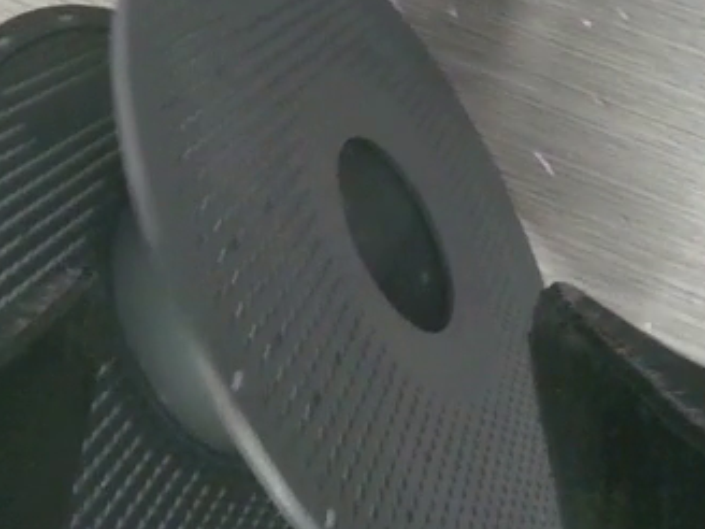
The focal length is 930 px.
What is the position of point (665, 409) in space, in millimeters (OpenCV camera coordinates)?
(30, 14, 93)

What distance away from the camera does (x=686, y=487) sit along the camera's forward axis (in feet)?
0.289

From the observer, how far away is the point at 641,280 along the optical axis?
1.104 ft

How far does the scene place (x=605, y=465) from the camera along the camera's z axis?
11.3 cm

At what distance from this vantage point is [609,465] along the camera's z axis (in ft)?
0.363

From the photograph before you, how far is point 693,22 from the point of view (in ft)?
0.966

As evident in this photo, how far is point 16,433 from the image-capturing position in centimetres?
11.2

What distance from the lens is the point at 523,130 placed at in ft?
1.068

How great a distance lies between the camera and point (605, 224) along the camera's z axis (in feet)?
1.087

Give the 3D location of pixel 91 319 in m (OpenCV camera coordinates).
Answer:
(-0.043, 0.009, 0.152)

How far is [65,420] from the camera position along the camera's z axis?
132mm

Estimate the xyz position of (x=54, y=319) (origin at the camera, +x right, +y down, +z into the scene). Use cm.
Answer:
(-4.0, 0.7, 12.6)
